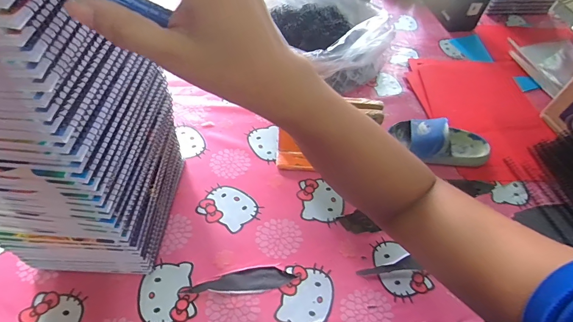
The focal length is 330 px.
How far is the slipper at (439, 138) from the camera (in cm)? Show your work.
Edges: (390, 133), (488, 142)
Real span parallel to the image plane ≈ 17.2 cm
Span in the image = √((488 − 390)² + (142 − 133)²) = 98 px
Depth = focal length × real span / span in the image = 330 × 17.2 / 98 = 57.9 cm
